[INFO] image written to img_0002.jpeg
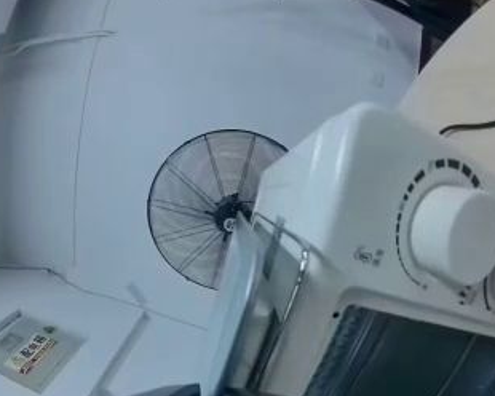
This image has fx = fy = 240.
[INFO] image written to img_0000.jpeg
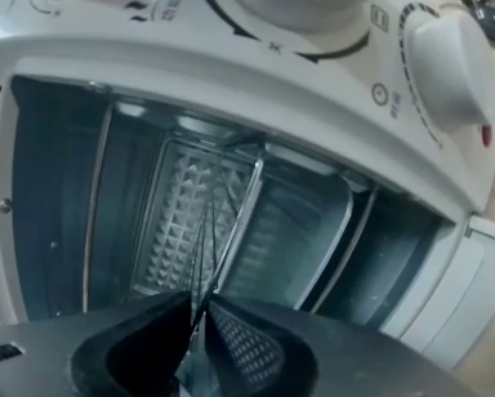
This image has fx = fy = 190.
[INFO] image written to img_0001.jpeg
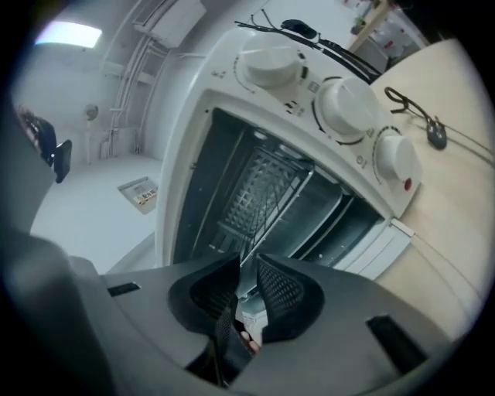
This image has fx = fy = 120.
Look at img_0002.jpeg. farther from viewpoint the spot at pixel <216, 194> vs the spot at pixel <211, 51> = The spot at pixel <211, 51>.
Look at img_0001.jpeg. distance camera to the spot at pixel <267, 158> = 0.3 m.
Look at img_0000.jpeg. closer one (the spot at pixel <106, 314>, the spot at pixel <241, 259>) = The spot at pixel <106, 314>.
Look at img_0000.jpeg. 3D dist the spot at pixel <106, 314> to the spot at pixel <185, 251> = 0.3 m.
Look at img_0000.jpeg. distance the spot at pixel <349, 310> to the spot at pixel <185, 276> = 0.3 m.
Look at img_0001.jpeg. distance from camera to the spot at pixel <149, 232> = 0.8 m.
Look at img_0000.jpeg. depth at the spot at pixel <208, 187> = 0.3 m.
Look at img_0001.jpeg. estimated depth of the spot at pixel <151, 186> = 1.3 m.
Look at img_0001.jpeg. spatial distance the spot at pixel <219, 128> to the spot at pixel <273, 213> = 0.3 m.
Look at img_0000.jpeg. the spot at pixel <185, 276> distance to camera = 0.3 m.
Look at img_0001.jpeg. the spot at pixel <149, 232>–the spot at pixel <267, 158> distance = 1.1 m.
